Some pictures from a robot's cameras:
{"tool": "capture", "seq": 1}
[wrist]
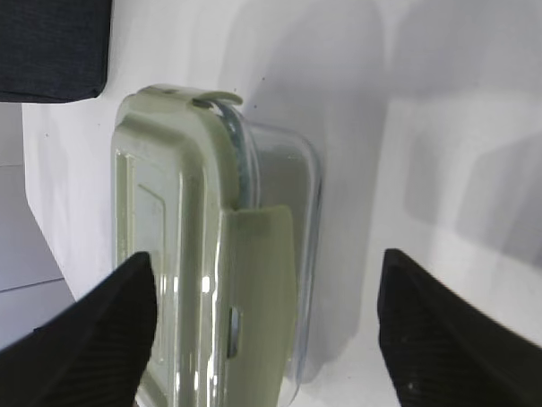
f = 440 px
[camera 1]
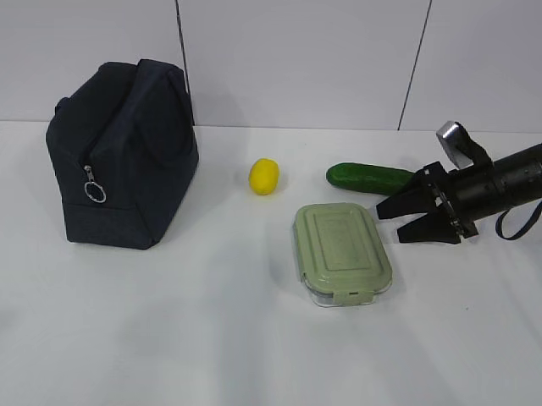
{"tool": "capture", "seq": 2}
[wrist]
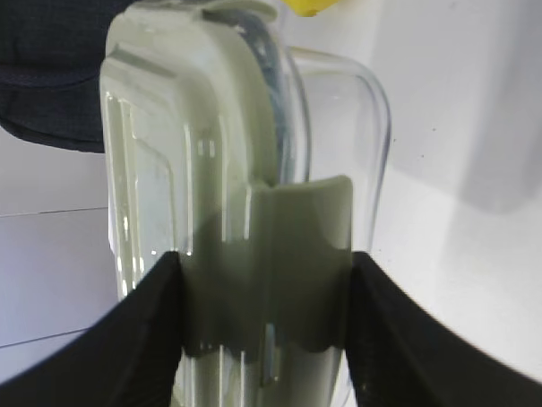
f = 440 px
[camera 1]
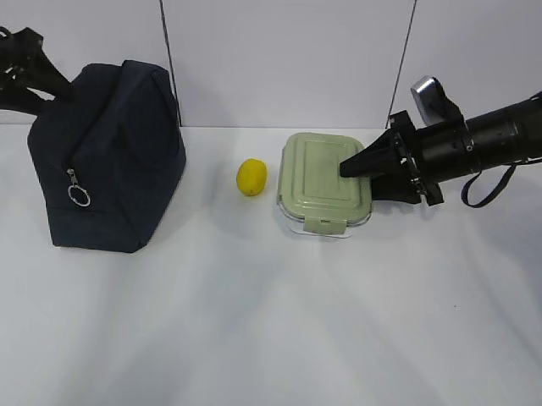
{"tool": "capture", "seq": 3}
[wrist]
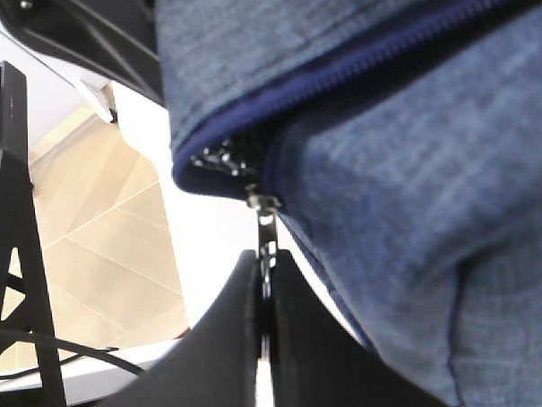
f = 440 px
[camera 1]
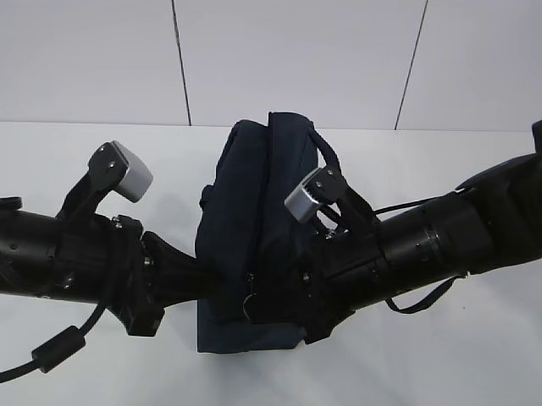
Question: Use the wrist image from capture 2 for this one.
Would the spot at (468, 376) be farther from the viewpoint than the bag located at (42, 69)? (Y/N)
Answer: N.

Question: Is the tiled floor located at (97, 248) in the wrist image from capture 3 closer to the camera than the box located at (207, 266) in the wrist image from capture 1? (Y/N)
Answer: N.

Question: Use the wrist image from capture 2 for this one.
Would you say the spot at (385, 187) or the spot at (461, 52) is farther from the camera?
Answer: The spot at (385, 187).

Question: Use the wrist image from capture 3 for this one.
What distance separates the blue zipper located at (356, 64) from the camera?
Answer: ~63 mm.

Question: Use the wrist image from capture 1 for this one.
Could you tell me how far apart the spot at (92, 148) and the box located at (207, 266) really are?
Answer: ~329 mm.

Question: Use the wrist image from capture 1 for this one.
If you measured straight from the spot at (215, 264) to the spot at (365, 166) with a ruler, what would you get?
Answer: ~63 mm.

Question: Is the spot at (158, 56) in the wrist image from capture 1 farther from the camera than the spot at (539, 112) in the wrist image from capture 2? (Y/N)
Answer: Y.

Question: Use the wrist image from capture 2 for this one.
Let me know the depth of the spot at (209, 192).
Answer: ~91 mm.

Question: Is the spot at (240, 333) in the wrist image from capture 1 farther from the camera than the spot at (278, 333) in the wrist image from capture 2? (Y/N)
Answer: Y.

